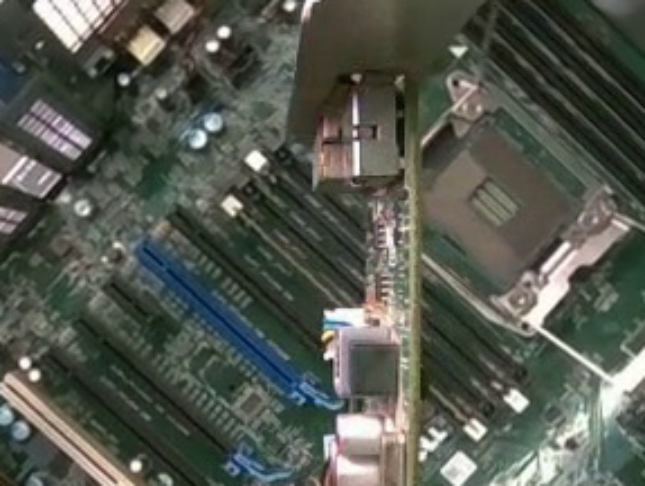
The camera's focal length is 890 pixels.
Who's closer to the camera, pixel (73, 5) or pixel (293, 430)?
Pixel (73, 5).
Estimate, in the real 3D scene, the distance from pixel (452, 439) to pixel (625, 361).
8.4 cm.
Give me the range from the camera to pixel (446, 277).
38.7 cm.
How far apart are pixel (185, 262) and pixel (452, 300) in real space, point to point?
11.7 cm.
please estimate depth for pixel (452, 300)
38.7 cm.
